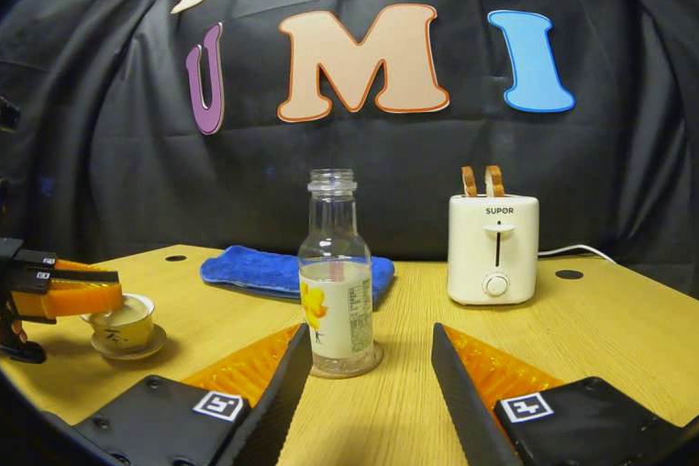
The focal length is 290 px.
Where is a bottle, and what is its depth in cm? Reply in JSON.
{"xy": [336, 253], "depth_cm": 21.1}
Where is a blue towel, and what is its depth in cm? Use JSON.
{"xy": [258, 271], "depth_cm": 41.0}
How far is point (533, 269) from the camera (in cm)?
33.7
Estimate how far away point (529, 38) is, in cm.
48.6
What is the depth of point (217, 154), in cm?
66.4
